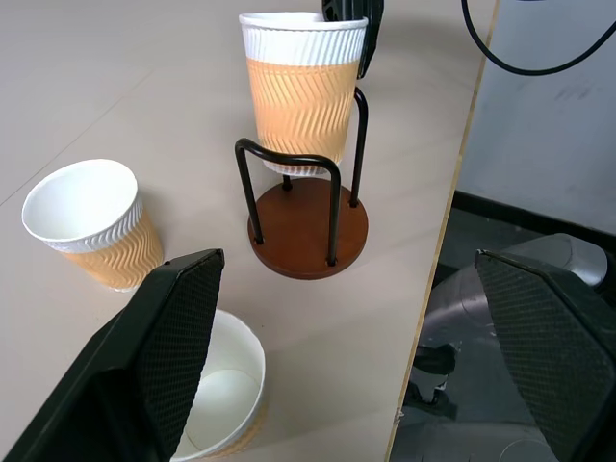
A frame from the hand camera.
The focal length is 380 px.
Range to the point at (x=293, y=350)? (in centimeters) 28.1 centimeters
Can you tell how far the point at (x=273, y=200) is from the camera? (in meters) 0.350 meters
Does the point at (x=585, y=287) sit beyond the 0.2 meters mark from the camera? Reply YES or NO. NO
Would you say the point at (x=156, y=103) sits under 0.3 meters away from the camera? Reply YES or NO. NO
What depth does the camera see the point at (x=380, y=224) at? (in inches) 13.5 inches
